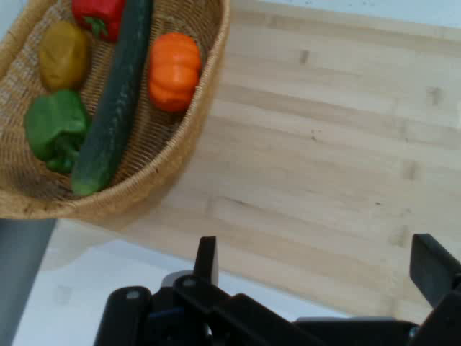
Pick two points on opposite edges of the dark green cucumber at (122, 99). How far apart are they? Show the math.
Actual span ~ 3.5 cm
Edge pixels: (103, 93), (136, 104)
Span in pixels = sqrt((136 - 103)**2 + (104 - 93)**2) = 35 px
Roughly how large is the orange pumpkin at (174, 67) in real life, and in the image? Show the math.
Actual span ~ 8.4 cm
Edge pixels: (173, 112), (176, 32)
Span in pixels = sqrt((176 - 173)**2 + (112 - 32)**2) = 80 px
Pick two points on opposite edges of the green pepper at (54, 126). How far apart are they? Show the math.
Actual span ~ 8.4 cm
Edge pixels: (41, 160), (70, 90)
Span in pixels = sqrt((70 - 41)**2 + (160 - 90)**2) = 76 px
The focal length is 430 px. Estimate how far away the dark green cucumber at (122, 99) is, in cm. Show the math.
Depth = focal length * actual span / span in pixels = 430 * 3.5 / 35 = 43.0 cm
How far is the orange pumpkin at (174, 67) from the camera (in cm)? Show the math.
Depth = focal length * actual span / span in pixels = 430 * 8.4 / 80 = 45.1 cm
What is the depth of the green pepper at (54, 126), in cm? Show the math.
Depth = focal length * actual span / span in pixels = 430 * 8.4 / 76 = 47.5 cm
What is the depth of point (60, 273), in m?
0.449
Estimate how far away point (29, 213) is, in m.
0.380
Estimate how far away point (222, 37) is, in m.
0.460
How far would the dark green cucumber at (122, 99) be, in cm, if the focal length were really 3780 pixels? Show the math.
Depth = focal length * actual span / span in pixels = 3780 * 3.5 / 35 = 378.0 cm
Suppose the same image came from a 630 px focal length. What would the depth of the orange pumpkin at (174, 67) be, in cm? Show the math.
Depth = focal length * actual span / span in pixels = 630 * 8.4 / 80 = 66.2 cm
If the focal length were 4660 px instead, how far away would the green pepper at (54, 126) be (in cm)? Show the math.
Depth = focal length * actual span / span in pixels = 4660 * 8.4 / 76 = 515.1 cm
